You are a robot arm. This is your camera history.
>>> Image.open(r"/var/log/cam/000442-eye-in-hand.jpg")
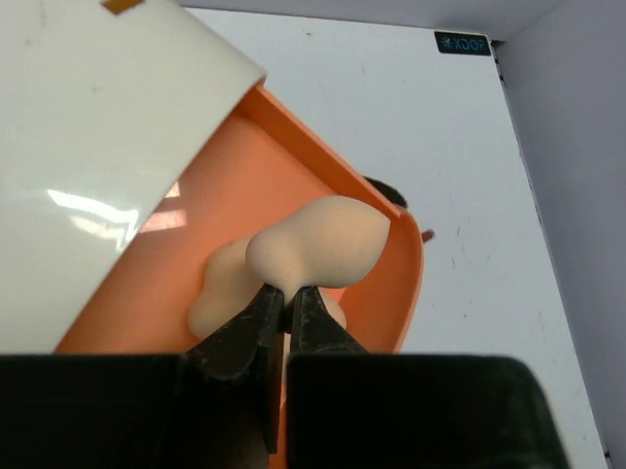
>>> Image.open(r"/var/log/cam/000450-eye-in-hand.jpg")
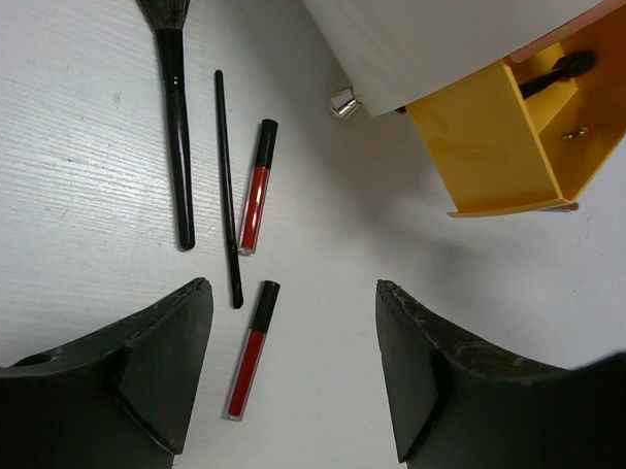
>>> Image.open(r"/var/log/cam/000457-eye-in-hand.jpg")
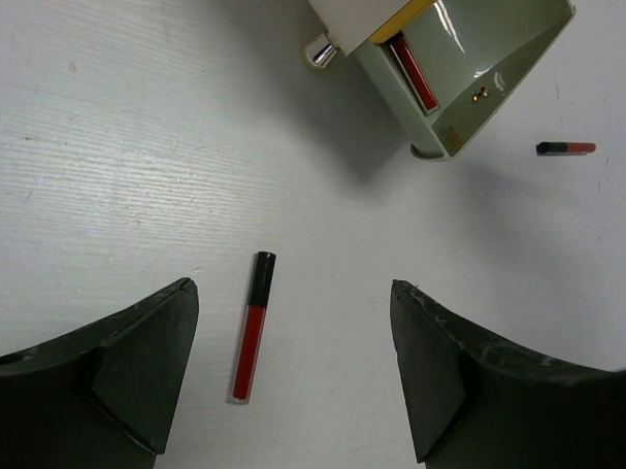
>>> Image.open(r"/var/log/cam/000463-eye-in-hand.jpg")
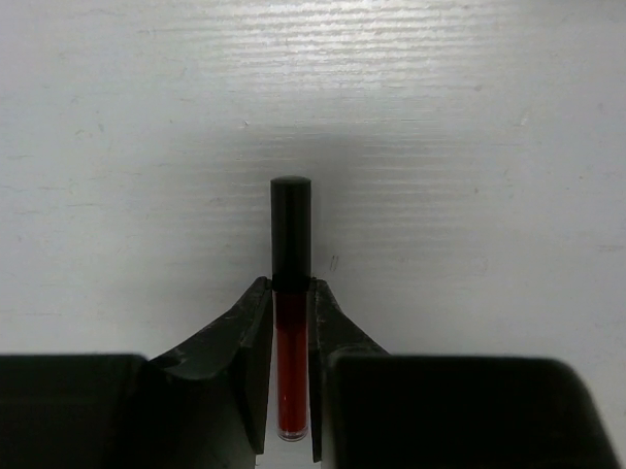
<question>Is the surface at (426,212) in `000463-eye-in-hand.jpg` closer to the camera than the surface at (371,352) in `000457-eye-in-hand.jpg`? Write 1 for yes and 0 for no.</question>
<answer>1</answer>
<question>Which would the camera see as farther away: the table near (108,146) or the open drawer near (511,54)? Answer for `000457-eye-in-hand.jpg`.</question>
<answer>the open drawer</answer>
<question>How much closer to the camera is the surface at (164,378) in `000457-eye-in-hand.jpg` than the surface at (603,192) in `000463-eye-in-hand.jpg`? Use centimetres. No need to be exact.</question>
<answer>3 centimetres</answer>
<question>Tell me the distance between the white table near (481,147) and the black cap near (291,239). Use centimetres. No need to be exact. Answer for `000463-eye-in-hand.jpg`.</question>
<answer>7 centimetres</answer>
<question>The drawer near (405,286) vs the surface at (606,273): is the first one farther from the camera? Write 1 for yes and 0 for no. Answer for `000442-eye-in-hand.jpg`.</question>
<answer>0</answer>
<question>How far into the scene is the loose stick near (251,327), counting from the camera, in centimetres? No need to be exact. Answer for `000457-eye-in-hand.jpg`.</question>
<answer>28 centimetres</answer>
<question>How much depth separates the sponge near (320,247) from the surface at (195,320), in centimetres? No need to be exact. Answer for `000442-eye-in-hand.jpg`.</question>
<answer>5 centimetres</answer>
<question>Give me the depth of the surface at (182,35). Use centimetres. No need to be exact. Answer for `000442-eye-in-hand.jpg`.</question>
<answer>17 centimetres</answer>
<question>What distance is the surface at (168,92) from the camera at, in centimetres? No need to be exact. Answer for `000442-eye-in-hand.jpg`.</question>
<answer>15 centimetres</answer>
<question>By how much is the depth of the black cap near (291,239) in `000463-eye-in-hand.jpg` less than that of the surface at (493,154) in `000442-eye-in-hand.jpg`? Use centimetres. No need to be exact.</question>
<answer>46 centimetres</answer>
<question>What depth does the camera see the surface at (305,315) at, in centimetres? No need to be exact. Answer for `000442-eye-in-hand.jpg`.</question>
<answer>10 centimetres</answer>
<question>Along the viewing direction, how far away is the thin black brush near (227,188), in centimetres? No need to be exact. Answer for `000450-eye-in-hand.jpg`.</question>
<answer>30 centimetres</answer>
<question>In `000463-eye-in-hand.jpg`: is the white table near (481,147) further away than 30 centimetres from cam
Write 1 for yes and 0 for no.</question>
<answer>0</answer>
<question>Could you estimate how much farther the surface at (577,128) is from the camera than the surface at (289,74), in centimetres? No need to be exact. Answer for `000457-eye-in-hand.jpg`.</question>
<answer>19 centimetres</answer>
